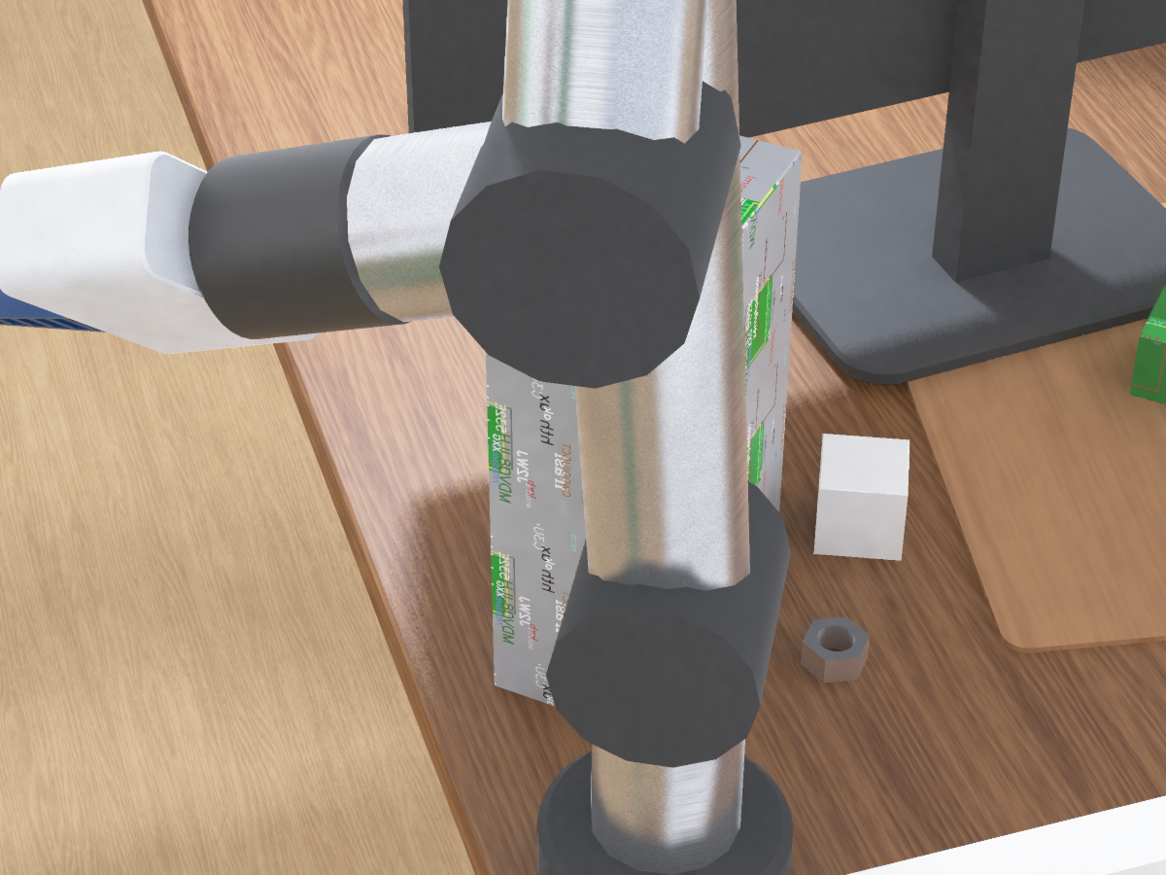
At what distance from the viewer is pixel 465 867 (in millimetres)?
2187

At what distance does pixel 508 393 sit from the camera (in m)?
1.026

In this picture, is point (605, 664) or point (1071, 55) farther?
point (1071, 55)

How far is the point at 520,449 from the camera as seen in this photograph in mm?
1041

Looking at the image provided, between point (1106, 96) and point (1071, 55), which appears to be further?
point (1106, 96)

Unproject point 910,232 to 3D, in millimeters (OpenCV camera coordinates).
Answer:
(171, -107, 1377)

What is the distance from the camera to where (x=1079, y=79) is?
1521 mm

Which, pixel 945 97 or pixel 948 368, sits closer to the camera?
pixel 948 368

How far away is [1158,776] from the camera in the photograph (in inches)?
42.95

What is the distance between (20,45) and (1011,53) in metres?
2.170

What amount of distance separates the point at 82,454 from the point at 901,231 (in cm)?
140.1

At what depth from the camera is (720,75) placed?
79.8 centimetres

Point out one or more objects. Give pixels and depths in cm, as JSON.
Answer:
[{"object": "cube", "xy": [862, 497], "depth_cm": 117.4}]

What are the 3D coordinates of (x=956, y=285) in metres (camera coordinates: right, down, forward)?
(0.190, -0.077, 1.340)

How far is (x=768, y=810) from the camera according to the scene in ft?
3.373

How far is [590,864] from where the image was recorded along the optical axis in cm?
100.6

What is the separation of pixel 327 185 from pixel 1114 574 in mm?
513

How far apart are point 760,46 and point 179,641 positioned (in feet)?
4.261
